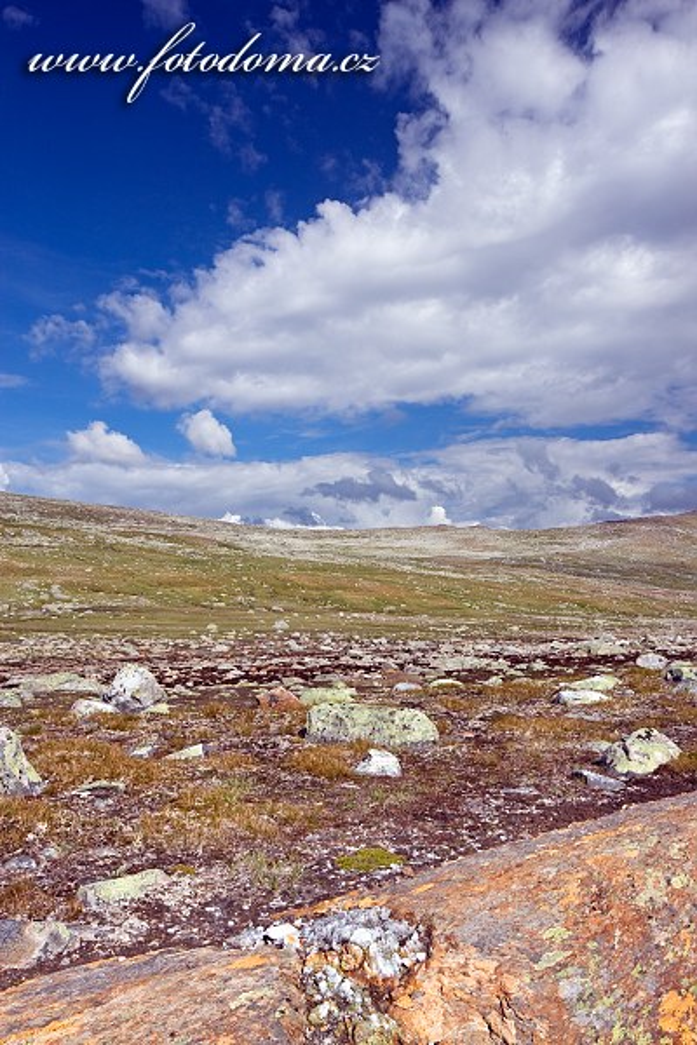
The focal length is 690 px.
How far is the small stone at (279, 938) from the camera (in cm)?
652.0
